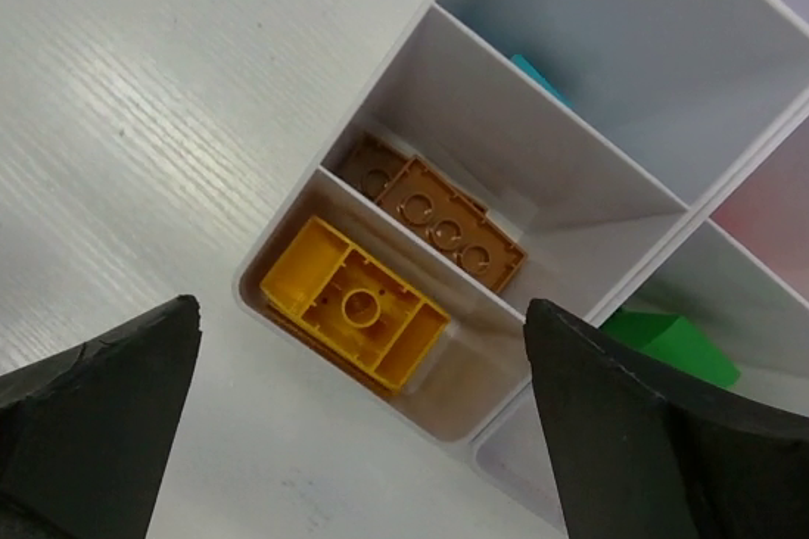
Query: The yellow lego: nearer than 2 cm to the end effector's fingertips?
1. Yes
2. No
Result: 2.
